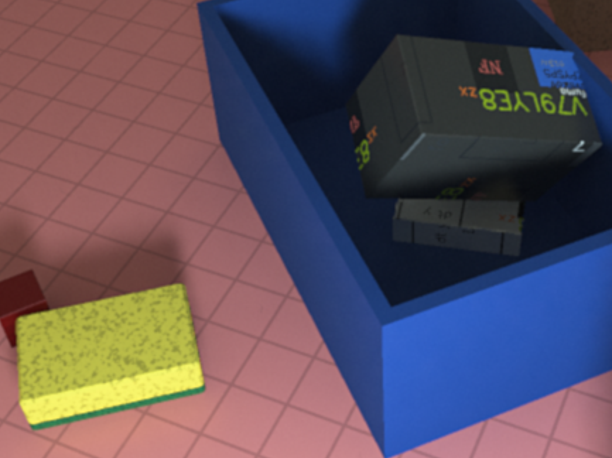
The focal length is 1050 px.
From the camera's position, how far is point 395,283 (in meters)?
0.67

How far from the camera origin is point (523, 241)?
0.69m

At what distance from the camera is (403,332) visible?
50.9cm

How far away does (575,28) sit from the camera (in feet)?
2.66

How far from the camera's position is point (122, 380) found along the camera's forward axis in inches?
23.67

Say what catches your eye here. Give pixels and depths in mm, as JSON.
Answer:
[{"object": "sponge", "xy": [108, 356], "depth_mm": 613}, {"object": "cube", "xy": [16, 301], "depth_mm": 646}, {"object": "box", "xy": [469, 120], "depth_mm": 578}]

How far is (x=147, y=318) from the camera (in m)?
0.63

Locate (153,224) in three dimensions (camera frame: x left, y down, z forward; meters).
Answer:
(0.105, -0.003, 0.727)

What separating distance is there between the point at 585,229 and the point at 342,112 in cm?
21.0

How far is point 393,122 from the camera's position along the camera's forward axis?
59.1cm

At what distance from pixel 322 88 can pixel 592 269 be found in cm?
30.4

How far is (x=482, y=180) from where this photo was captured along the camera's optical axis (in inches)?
24.70

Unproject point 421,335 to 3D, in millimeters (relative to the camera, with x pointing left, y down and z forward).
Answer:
(-57, 53, 516)
